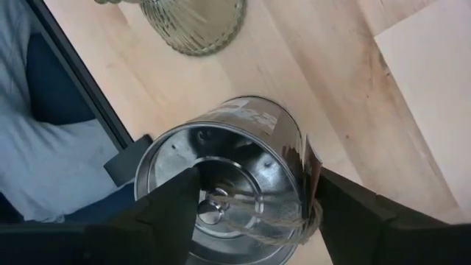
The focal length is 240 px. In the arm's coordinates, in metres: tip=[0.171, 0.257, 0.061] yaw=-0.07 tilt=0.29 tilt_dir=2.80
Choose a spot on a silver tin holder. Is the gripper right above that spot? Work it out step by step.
Silver tin holder: at (243, 157)
Where the gripper would land: (255, 173)
Gap right in the image ≈ -0.004 m
Gap up in the image ≈ 0.011 m
Image right, in the arm's axes = (cos(yaw), sin(yaw)) = (cos(-0.07), sin(-0.07)) = (0.998, -0.070)
Image up, in the arm's axes = (-sin(yaw), cos(yaw)) = (0.070, 0.998)
Move = gap right × image right + gap up × image up = -0.004 × (0.998, -0.070) + 0.011 × (0.070, 0.998) = (-0.003, 0.011) m
Goal = tip + move = (0.171, 0.257) + (-0.003, 0.011) = (0.168, 0.268) m
Length of the move = √((-0.003)² + 0.011²) = 0.011 m
Lined up (within 0.02 m)? 0.011 < 0.02, so yes
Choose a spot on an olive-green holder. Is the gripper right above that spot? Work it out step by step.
Olive-green holder: at (193, 23)
Where the gripper would land: (255, 173)
Gap right in the image ≈ -0.063 m
Gap up in the image ≈ 0.077 m
Image right, in the arm's axes = (cos(yaw), sin(yaw)) = (cos(-0.07), sin(-0.07)) = (0.998, -0.070)
Image up, in the arm's axes = (-sin(yaw), cos(yaw)) = (0.070, 0.998)
Move = gap right × image right + gap up × image up = -0.063 × (0.998, -0.070) + 0.077 × (0.070, 0.998) = (-0.057, 0.081) m
Goal = tip + move = (0.171, 0.257) + (-0.057, 0.081) = (0.114, 0.338) m
Length of the move = √((-0.057)² + 0.081²) = 0.099 m
Lined up (within 0.02 m)? 0.099 ≥ 0.02, so no
